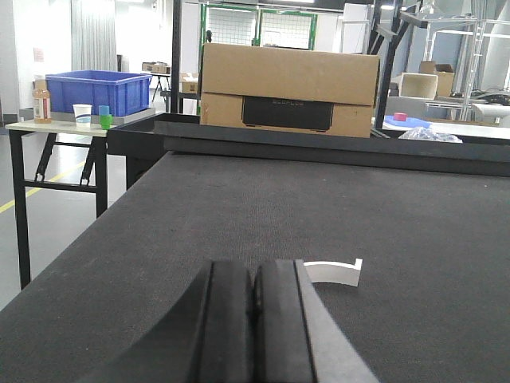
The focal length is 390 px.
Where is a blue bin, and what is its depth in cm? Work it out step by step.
Location: (100, 90)
Edges: (47, 89), (148, 96)
Apparent span = sqrt((148 - 47)**2 + (96 - 89)**2) = 101 px
Real span ~ 43.0 cm
Distance = focal length * real span / apparent span = 390 * 43.0 / 101 = 166.0 cm
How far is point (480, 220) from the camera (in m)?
0.702
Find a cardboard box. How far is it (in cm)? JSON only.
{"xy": [287, 83], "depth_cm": 100.7}
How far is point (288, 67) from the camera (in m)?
1.001
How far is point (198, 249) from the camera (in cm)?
51.8
